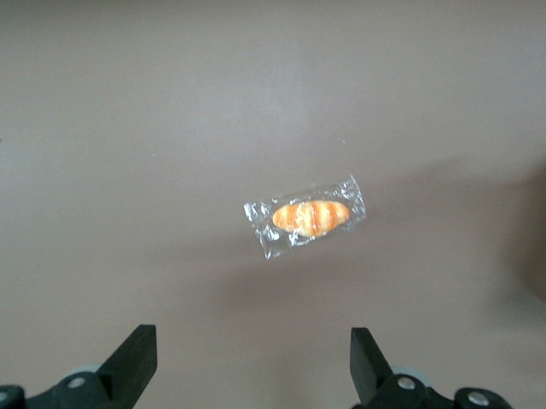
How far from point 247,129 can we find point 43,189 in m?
0.379

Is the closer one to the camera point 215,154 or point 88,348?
point 215,154

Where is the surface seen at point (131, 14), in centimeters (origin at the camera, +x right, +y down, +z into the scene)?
(-23.3, -31.7, 53.3)

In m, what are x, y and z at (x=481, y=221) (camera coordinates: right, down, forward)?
(0.383, 0.023, 0.611)

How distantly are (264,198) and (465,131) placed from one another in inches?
14.67

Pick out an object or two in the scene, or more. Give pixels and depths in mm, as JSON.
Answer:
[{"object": "wrapped roll", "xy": [307, 217], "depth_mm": 578}]

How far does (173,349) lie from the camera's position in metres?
0.644

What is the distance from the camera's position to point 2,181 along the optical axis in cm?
57.8

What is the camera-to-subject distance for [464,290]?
0.636m

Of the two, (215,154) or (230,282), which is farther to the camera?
(230,282)

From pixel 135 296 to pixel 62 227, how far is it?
18.2 cm

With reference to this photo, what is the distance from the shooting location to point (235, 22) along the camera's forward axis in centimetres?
53.9

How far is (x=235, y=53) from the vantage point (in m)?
0.547

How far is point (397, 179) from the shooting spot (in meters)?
0.592

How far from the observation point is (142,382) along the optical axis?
0.432 ft

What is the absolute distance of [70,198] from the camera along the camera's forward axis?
586 millimetres

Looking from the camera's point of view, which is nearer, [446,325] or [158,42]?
[158,42]

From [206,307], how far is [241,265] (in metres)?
0.109
